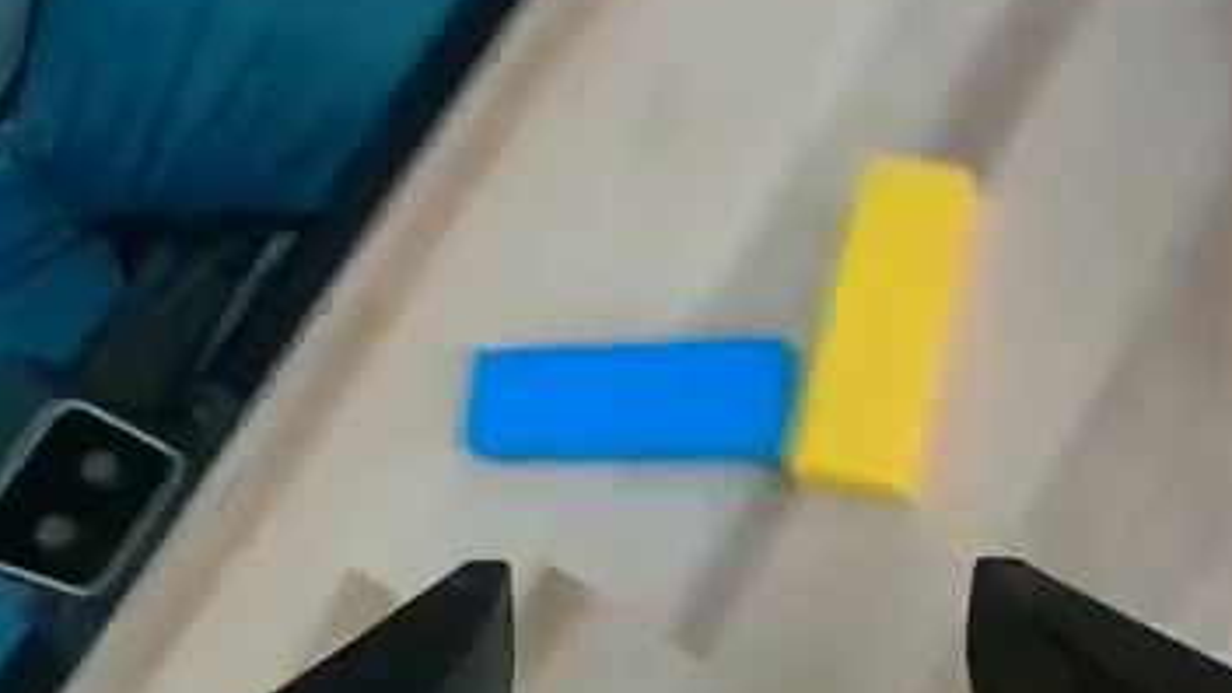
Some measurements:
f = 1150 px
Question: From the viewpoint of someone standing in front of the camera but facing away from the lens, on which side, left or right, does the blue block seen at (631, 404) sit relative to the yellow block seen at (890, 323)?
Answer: left

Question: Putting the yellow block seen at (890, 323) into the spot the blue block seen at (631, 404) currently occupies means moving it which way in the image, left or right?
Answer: left

